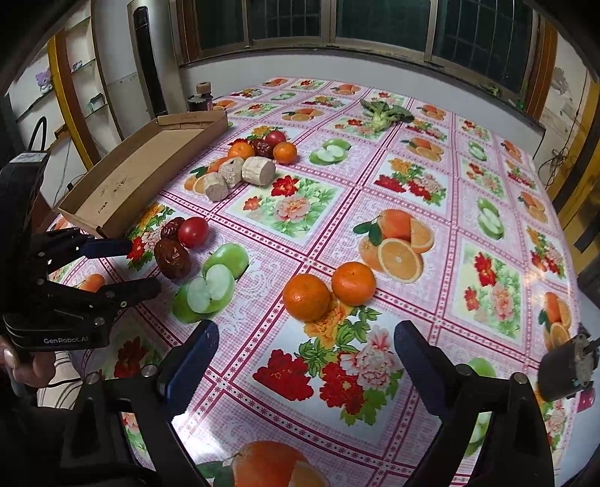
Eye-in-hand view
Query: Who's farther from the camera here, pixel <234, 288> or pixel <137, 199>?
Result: Pixel <137, 199>
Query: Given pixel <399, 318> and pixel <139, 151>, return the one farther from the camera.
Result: Pixel <139, 151>
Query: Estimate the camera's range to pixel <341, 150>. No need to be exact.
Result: 12 in
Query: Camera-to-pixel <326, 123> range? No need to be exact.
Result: 15 in
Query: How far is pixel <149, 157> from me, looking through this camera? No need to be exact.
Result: 13 in
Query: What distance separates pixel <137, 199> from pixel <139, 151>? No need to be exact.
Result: 9 in
